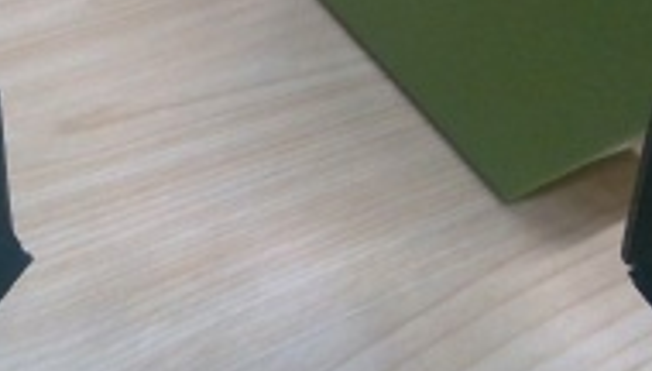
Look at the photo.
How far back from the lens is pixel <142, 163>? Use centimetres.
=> 21.1
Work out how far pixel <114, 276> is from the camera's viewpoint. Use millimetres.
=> 187
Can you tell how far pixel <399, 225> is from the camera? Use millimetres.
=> 210
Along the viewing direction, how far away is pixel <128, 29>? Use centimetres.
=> 24.8
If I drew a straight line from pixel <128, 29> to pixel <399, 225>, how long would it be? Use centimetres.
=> 11.5
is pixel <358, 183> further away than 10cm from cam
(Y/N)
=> Y
